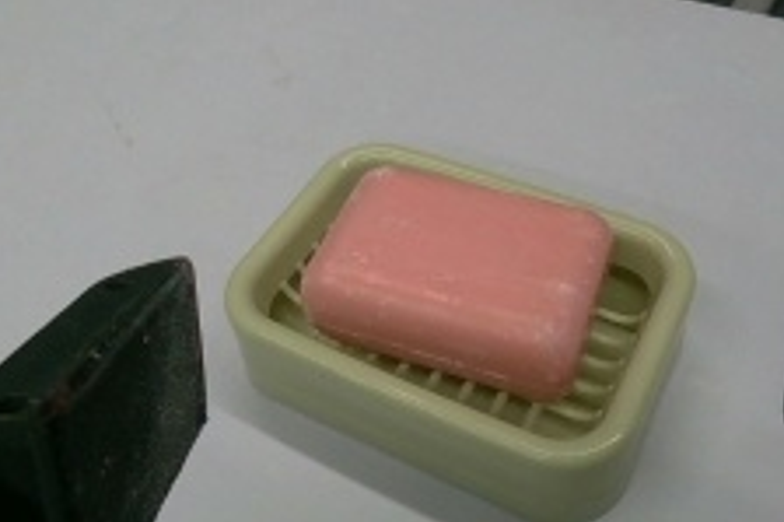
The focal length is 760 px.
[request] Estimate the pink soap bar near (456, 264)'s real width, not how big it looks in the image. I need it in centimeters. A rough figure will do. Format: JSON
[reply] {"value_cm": 7}
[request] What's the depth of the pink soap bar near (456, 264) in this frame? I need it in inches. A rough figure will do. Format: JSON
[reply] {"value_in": 8}
